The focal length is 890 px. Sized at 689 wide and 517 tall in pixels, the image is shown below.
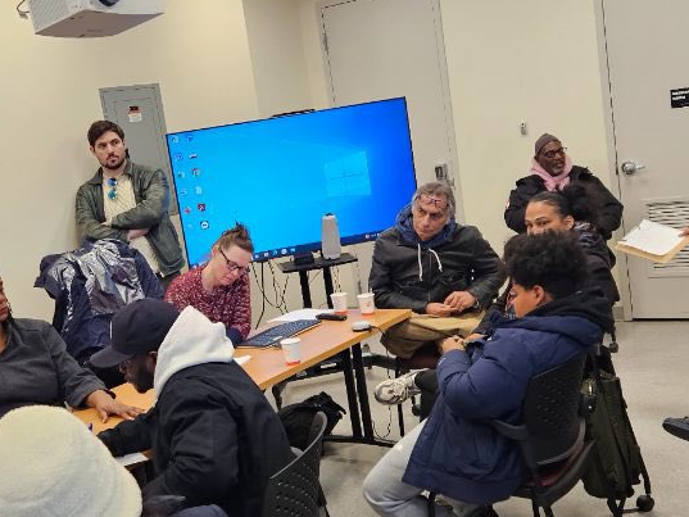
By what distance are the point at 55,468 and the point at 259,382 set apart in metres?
1.99

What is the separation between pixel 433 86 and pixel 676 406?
339 centimetres

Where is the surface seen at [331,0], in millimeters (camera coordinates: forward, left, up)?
(7327, 115, 2108)

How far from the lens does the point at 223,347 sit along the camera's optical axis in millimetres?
2255

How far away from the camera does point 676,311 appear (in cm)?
630

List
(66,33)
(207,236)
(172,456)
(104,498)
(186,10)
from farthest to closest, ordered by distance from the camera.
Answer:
(186,10)
(207,236)
(66,33)
(172,456)
(104,498)

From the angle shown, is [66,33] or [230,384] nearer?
[230,384]

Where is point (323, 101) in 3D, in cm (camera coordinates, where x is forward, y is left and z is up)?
(752, 18, 132)

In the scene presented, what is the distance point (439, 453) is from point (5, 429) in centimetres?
169

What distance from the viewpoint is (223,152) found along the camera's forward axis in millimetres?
4737

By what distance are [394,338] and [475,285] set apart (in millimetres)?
477

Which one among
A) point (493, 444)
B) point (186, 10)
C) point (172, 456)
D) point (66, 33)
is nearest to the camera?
point (172, 456)

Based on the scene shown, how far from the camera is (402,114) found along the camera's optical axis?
502 centimetres

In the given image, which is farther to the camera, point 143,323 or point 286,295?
point 286,295

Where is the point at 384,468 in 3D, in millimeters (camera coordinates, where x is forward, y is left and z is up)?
(2869, -124, -676)

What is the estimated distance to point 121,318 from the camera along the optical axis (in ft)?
8.05

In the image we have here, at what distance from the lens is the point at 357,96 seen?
7354 mm

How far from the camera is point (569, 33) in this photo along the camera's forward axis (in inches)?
250

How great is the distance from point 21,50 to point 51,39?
0.73 feet

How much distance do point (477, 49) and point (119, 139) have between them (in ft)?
9.86

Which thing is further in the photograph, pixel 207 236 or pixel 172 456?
pixel 207 236

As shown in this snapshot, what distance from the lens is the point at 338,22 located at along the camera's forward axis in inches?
289

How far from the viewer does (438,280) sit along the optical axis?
4291mm
